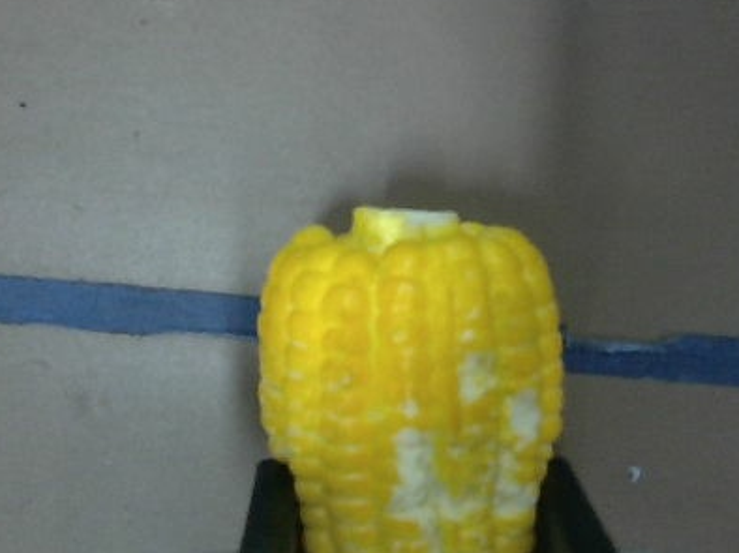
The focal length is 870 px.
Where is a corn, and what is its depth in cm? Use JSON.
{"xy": [415, 403], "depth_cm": 12.3}
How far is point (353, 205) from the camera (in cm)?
17.0
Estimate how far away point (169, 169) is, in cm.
17.1
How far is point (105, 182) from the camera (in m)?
0.172
